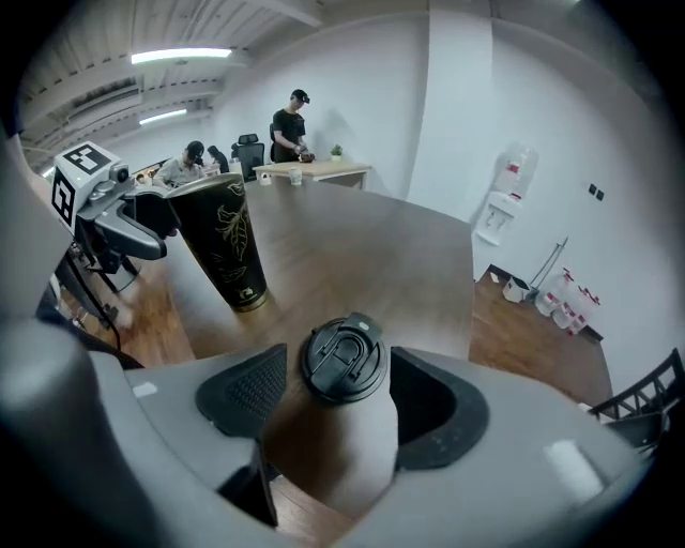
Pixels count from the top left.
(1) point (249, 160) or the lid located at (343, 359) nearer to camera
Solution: The lid located at (343, 359).
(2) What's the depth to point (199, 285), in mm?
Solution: 231 millimeters.
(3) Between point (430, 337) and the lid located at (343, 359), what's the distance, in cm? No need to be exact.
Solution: 13 centimeters.
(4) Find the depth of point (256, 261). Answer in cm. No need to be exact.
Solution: 19 centimeters.
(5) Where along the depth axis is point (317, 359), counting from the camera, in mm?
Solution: 138 millimeters.
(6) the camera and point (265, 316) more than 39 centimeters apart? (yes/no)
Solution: No.
